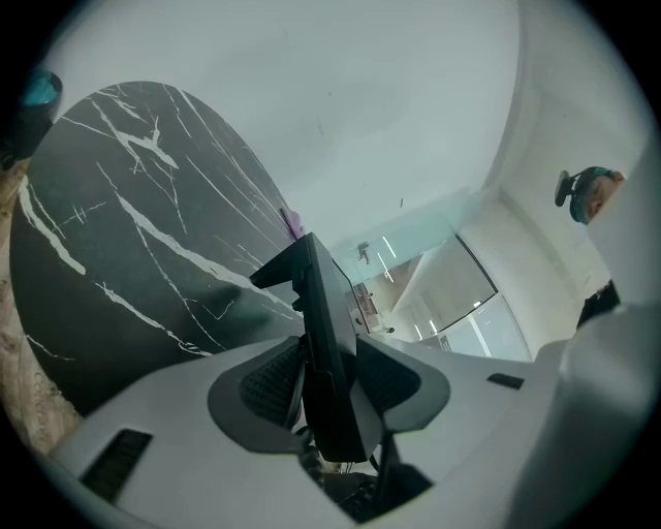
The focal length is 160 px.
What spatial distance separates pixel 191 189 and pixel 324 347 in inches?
9.53

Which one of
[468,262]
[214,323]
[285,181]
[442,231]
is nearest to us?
[214,323]

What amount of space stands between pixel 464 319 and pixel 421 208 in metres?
2.591

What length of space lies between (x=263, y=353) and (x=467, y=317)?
348.1 centimetres

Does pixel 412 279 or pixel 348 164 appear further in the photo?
pixel 412 279

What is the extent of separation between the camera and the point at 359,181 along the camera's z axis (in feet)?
2.624

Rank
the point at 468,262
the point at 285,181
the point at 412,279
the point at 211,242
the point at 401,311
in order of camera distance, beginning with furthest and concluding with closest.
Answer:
the point at 401,311 → the point at 412,279 → the point at 468,262 → the point at 285,181 → the point at 211,242

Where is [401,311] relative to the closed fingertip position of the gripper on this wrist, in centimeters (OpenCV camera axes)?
(225.2, 151.8, 440.4)

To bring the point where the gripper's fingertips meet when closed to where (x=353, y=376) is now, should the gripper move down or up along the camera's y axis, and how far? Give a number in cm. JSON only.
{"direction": "down", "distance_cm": 3.0}

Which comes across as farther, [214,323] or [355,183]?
[355,183]

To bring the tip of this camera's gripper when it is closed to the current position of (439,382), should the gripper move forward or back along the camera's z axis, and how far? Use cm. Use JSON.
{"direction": "back", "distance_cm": 6.4}

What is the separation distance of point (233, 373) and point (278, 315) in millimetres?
202

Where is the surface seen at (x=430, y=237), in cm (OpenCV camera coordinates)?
(111.6, -27.0, 153.9)

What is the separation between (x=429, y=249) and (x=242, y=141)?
2107mm

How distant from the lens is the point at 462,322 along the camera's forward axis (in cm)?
228.2

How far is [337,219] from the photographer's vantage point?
97.9 centimetres

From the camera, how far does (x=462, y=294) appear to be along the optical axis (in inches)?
92.10

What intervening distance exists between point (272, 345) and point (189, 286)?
0.102 m

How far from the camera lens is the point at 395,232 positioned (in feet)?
4.271

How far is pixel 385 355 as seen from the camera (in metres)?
0.077

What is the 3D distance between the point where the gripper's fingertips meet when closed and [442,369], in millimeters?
72

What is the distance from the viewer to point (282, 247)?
0.419m

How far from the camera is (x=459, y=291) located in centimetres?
239.8

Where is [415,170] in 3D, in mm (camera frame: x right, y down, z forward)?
(546, -572, 829)

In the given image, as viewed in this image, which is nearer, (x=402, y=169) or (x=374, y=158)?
(x=374, y=158)

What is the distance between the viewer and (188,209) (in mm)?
143

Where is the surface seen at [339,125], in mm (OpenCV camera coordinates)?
(42, -569, 529)
